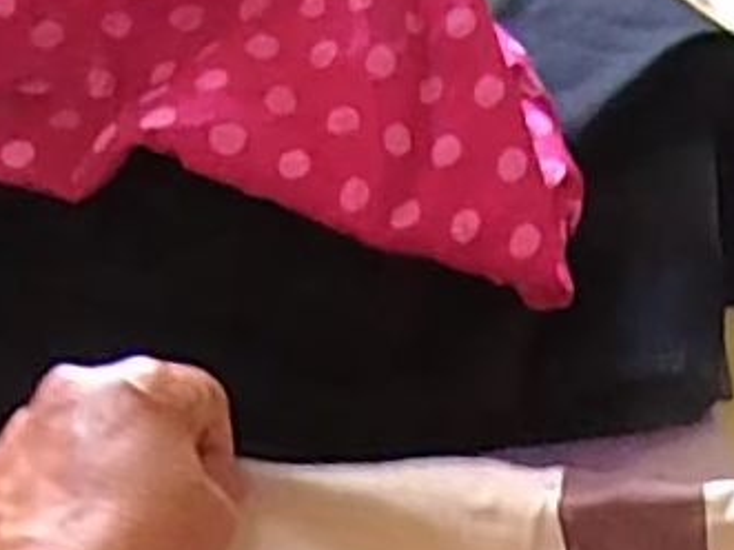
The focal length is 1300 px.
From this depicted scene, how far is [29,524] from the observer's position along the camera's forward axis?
389mm

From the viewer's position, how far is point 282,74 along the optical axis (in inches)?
20.84

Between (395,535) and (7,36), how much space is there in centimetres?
26.4

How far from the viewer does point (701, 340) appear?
0.548m

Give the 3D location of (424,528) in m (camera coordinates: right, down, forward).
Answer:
(0.020, 0.088, 0.449)

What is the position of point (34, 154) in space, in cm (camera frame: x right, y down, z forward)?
(-13.7, -5.0, 55.5)

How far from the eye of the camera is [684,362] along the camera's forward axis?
0.538 metres

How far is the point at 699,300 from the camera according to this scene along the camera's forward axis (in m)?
0.552

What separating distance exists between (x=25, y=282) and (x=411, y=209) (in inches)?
6.55

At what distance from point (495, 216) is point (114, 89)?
179 millimetres

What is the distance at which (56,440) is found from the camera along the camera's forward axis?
40.4 cm

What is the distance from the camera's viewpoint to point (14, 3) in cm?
54.4

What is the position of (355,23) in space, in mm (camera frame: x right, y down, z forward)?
(-4, -101, 526)

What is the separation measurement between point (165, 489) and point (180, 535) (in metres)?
0.015

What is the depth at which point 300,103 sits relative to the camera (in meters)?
0.525

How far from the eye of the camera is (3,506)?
0.400 metres

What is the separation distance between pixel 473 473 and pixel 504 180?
12.0cm
